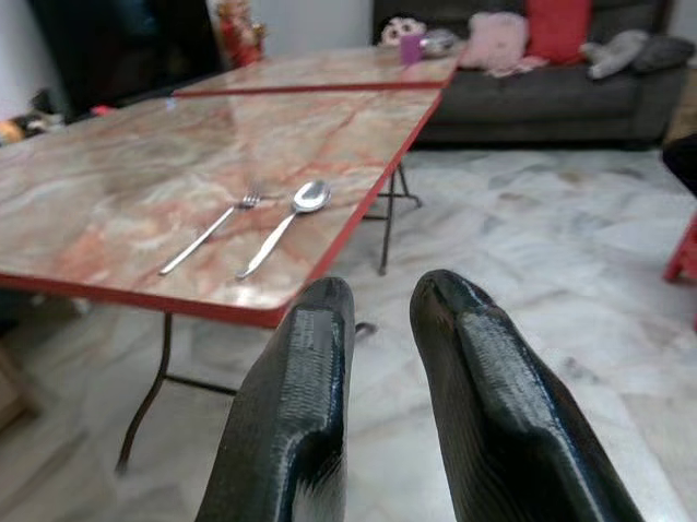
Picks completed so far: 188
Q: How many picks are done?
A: 188 picks
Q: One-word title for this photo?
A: Cutlery
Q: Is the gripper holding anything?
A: No, the gripper is open and holding nothing.
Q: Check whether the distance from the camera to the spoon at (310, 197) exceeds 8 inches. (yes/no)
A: yes
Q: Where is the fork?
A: The fork is on the marble-patterned table, next to the spoon.
